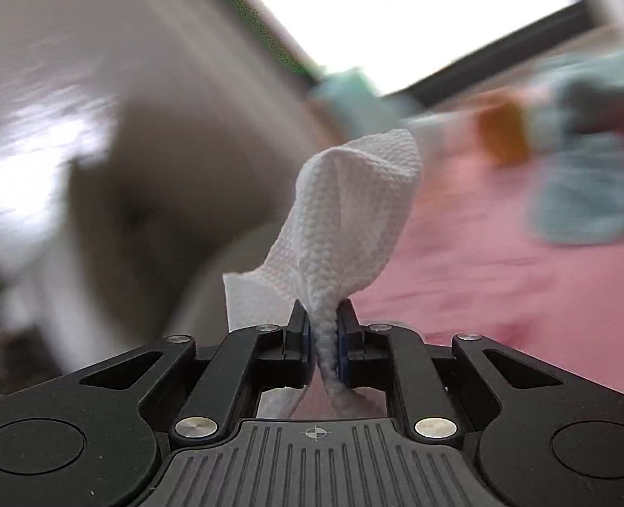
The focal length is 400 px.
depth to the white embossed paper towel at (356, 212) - 12 centimeters.
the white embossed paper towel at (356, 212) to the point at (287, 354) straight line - 5 centimeters.
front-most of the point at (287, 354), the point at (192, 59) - The point at (287, 354).
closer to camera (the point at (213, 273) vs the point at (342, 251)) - The point at (342, 251).
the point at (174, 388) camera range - 8 centimeters.
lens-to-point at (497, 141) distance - 35 centimeters.
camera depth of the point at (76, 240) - 69 centimeters.
